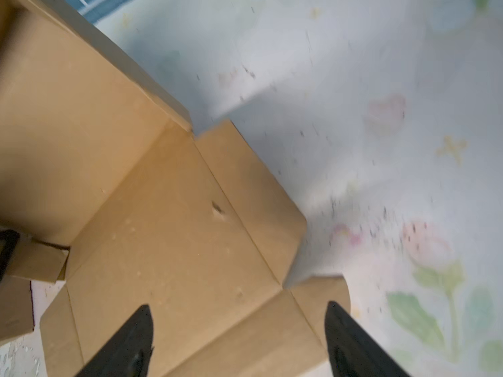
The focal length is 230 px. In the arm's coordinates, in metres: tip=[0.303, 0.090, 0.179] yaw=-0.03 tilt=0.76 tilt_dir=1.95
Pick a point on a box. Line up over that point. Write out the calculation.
Box: at (59, 150)
Going straight down, the gripper lands at: (272, 280)
Error right in the image ≈ -0.229 m
Error up in the image ≈ 0.120 m
Image right, in the arm's axes = (cos(yaw), sin(yaw)) = (cos(-0.03), sin(-0.03)) = (1.000, -0.030)
Image up, in the arm's axes = (-sin(yaw), cos(yaw)) = (0.030, 1.000)
Move = error right · image right + error up · image up = -0.229 · (1.000, -0.030) + 0.120 · (0.030, 1.000) = (-0.225, 0.127) m
Target = tip + move = (0.303, 0.090) + (-0.225, 0.127) = (0.078, 0.217) m
Length of the move = √((-0.225)² + 0.127²) = 0.258 m
Lined up already (within 0.02 m)? 0.258 ≥ 0.02, so no
